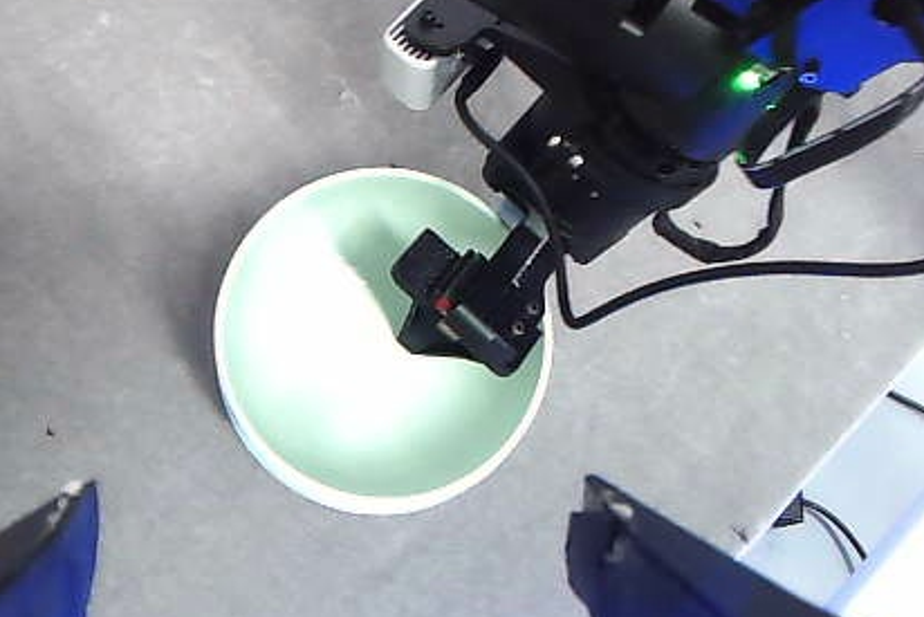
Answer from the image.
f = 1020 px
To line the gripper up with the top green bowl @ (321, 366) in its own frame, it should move 0.7 cm left and 12.1 cm down.
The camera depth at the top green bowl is 47.7 cm.
